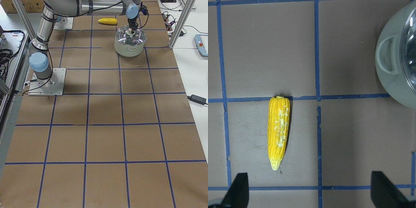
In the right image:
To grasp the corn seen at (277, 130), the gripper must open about 4.9 cm.
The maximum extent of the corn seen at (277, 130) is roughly 18.4 cm.
